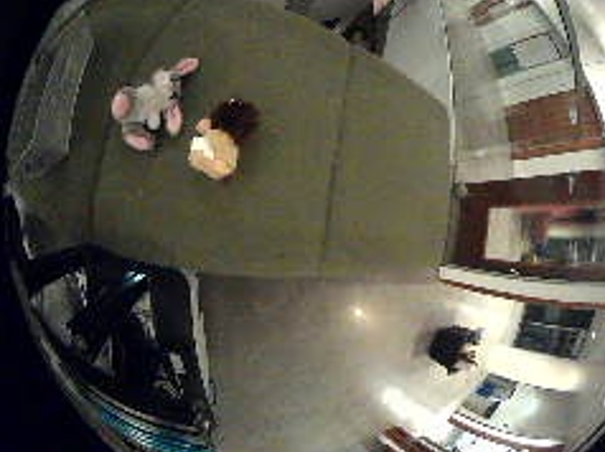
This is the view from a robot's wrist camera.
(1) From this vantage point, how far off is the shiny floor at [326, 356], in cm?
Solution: About 101.1 centimeters.
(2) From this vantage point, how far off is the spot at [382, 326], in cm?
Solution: About 113.0 centimeters.
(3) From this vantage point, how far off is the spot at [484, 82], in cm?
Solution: About 113.3 centimeters.
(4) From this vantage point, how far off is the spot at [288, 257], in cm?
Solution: About 44.2 centimeters.
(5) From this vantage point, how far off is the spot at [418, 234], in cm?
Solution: About 57.2 centimeters.
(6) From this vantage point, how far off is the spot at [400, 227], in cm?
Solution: About 54.1 centimeters.
